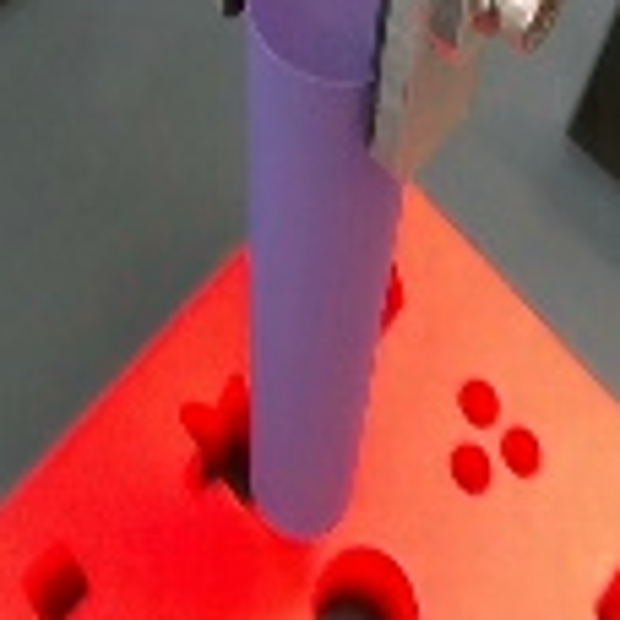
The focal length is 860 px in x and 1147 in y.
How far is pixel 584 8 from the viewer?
46.7 centimetres

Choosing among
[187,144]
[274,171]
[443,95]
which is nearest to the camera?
[443,95]

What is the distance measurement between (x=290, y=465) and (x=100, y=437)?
0.09 m

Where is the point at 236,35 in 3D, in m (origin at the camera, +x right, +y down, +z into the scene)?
(-0.039, -0.109, 0.440)

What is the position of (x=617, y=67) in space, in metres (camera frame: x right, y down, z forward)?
(0.142, -0.084, 0.392)

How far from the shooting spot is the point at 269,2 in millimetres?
154

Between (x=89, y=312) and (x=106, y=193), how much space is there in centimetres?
4.8

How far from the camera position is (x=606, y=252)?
1.349 feet

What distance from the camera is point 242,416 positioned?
33.9 cm

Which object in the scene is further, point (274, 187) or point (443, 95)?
point (274, 187)

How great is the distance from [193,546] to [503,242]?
19.2 cm

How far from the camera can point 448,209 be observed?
413 mm

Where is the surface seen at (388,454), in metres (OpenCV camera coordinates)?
(0.028, 0.039, 0.316)

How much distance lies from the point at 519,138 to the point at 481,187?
3.2 centimetres

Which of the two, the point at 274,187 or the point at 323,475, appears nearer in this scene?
the point at 274,187

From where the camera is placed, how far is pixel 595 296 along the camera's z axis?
1.319 ft

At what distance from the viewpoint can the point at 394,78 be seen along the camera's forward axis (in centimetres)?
13.8

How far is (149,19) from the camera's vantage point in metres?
0.44

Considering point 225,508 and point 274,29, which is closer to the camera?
point 274,29

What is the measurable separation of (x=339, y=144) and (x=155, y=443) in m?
0.17

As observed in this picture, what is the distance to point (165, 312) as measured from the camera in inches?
15.03

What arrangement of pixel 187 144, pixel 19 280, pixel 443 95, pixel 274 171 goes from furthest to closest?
pixel 187 144 > pixel 19 280 > pixel 274 171 > pixel 443 95

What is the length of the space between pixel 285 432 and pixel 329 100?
10.3 cm
